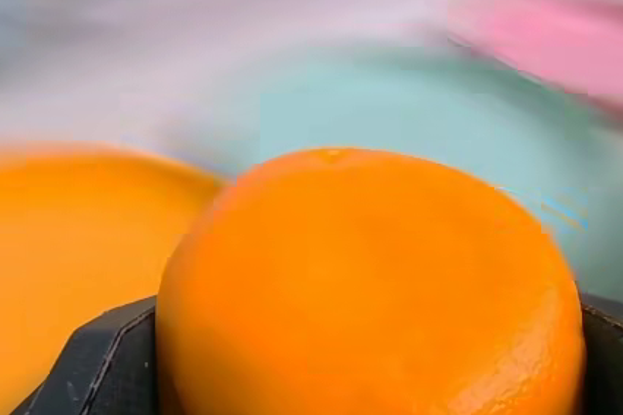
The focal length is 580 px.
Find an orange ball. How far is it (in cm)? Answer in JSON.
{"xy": [375, 360], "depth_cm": 7.0}
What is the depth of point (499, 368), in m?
0.070
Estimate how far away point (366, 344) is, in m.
0.071
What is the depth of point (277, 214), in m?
0.085
